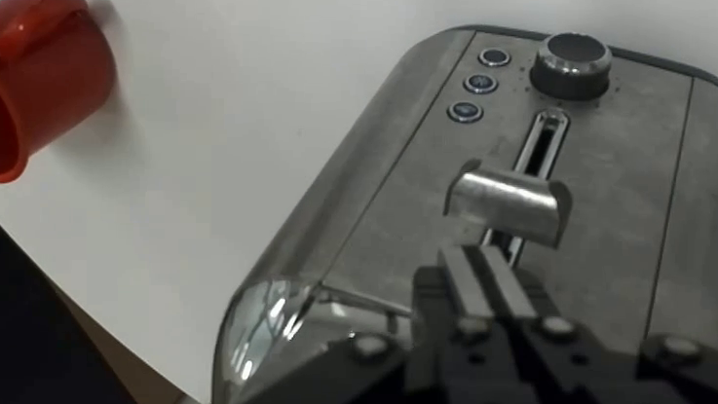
**please estimate depth for the round knob at <570, 65>
A. 25.2 cm B. 6.9 cm C. 48.0 cm D. 13.2 cm**
A

**Can you estimate how far point <396, 155> is from point <679, 43>?
A. 6.0 cm B. 12.7 cm**
B

**Tell me the distance from the viewpoint to point <241, 395>.
A. 20.8 cm B. 10.9 cm C. 5.7 cm**
A

**Distance of point <694, 294> from the lens?
A. 4.0 cm B. 8.9 cm C. 1.8 cm D. 19.4 cm**
D

**Depth to point <87, 133>, please.
A. 47.7 cm B. 10.4 cm C. 22.3 cm**
A

**What's the as-the-crow-flies distance from point <694, 294> to the round knob at <570, 65>?
A. 4.7 cm B. 9.4 cm**
B

